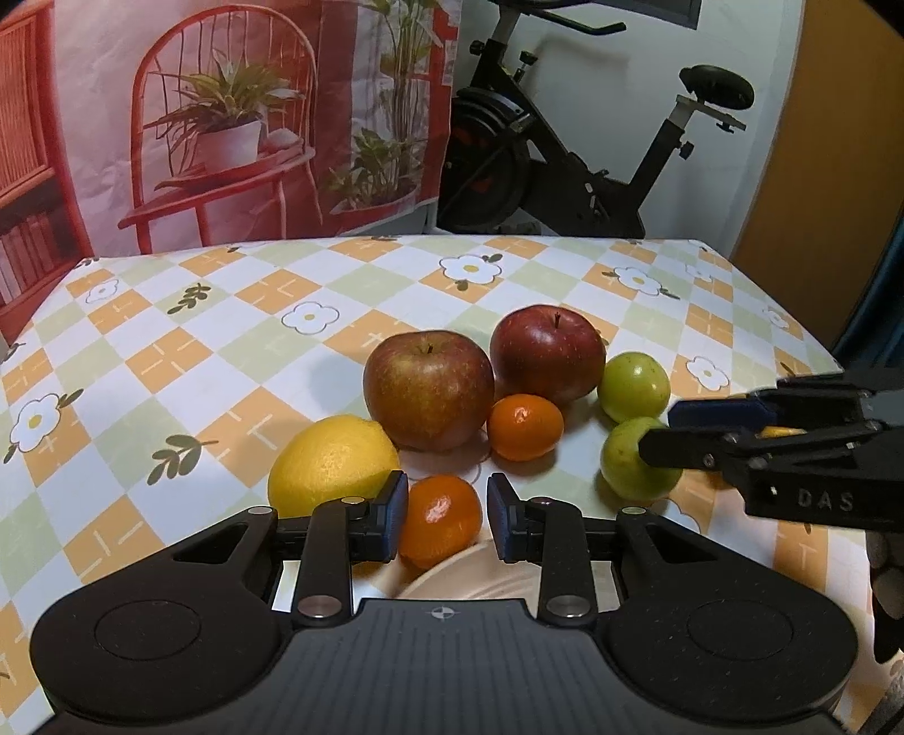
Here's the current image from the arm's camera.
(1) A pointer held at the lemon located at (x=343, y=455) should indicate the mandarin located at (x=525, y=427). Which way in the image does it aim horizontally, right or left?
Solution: Right
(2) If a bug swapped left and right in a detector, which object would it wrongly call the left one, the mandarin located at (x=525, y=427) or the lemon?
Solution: The mandarin
